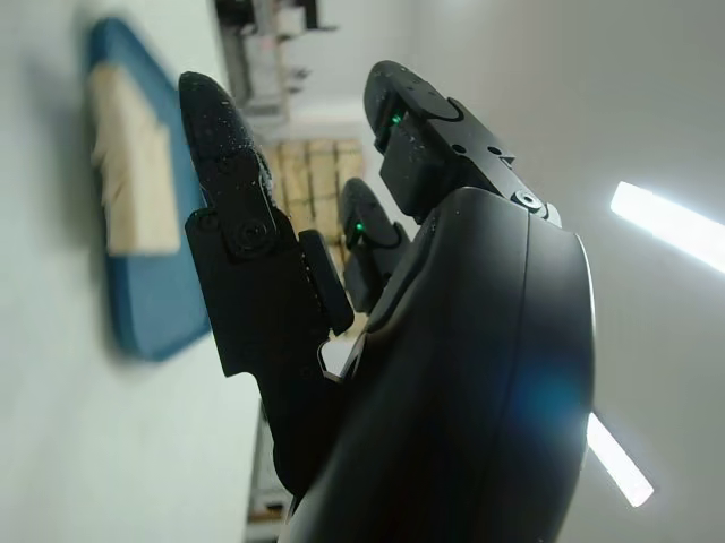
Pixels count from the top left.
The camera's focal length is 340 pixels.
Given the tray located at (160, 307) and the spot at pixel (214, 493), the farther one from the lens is the spot at pixel (214, 493).
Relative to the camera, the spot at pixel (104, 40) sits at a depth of 21.1 cm.
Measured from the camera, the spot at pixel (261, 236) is 7.4 cm away.
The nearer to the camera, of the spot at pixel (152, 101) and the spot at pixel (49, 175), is the spot at pixel (49, 175).
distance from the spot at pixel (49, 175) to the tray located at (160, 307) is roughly 12.1 cm
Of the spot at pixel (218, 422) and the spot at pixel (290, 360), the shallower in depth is the spot at pixel (290, 360).
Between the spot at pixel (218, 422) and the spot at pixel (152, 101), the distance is 31.9 cm.
